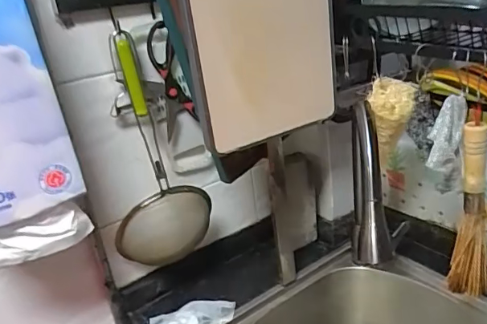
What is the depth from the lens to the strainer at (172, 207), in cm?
77.5
